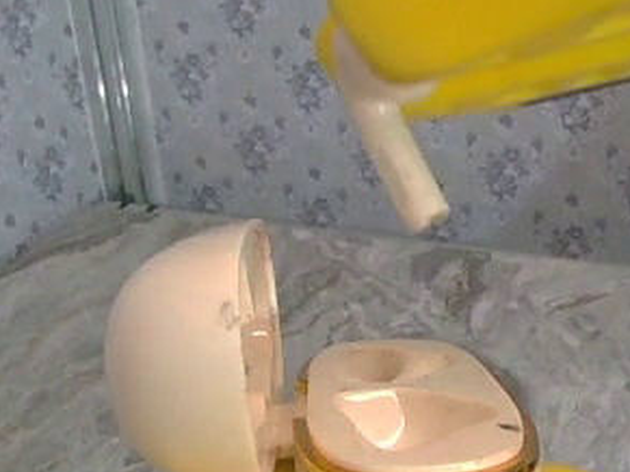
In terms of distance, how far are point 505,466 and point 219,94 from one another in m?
0.729

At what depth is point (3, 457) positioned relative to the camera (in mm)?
474

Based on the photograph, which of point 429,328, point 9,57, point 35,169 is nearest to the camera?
point 429,328

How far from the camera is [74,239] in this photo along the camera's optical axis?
70.9cm

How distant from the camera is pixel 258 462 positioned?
0.232ft

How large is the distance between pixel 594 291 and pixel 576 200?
0.397 feet

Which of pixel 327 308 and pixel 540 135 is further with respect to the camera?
pixel 540 135

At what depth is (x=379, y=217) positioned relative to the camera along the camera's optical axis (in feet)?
2.489

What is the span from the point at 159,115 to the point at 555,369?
0.460m

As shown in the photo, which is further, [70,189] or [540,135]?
[70,189]

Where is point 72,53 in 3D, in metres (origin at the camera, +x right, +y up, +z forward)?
(-0.213, 0.162, 0.765)

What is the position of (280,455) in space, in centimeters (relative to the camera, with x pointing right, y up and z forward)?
(-0.3, -1.9, 7.5)

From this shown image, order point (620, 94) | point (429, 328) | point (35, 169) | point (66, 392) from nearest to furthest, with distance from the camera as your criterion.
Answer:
1. point (66, 392)
2. point (429, 328)
3. point (620, 94)
4. point (35, 169)

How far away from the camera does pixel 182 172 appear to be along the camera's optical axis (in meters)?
0.826

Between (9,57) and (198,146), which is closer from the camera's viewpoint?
(9,57)

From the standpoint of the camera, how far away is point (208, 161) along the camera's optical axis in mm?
810

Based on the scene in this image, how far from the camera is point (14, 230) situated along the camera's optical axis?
71.8cm

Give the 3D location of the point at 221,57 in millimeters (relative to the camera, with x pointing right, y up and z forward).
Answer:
(-81, 158, 754)

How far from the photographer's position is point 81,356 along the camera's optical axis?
55.6 cm

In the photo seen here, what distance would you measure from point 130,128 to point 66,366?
31.9 centimetres

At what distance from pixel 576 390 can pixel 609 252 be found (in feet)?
0.765

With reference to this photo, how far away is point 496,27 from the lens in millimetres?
75

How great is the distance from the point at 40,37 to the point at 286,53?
0.205 metres
